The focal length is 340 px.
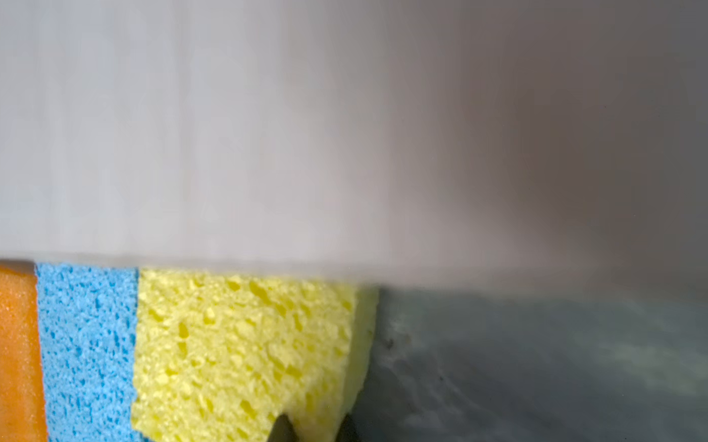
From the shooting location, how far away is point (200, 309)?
92 millimetres

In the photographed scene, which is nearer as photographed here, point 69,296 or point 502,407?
point 502,407

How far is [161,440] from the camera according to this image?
99 mm

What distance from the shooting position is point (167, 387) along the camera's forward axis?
97 millimetres

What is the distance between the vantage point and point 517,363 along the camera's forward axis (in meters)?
0.08

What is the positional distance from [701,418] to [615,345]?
16 millimetres

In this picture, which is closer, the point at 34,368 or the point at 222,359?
the point at 222,359

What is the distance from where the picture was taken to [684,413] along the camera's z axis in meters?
0.07

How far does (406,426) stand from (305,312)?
1.55 inches

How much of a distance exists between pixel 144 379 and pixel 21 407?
0.11 metres

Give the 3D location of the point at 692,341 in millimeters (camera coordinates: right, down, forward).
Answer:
(59, 20, 67)

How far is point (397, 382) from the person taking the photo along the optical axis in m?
0.09

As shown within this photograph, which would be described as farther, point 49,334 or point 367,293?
point 49,334

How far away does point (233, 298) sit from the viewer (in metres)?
0.09

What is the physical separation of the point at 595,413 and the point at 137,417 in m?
0.13

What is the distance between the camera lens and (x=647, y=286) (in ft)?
0.23

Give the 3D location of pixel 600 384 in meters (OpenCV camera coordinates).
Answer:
(0.048, 0.031, 0.073)

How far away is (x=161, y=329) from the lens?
9.7 centimetres

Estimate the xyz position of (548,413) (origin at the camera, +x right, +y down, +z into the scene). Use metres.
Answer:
(0.041, 0.039, 0.076)

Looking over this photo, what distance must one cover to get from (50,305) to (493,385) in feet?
0.56

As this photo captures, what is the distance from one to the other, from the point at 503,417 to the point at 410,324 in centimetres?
2.7
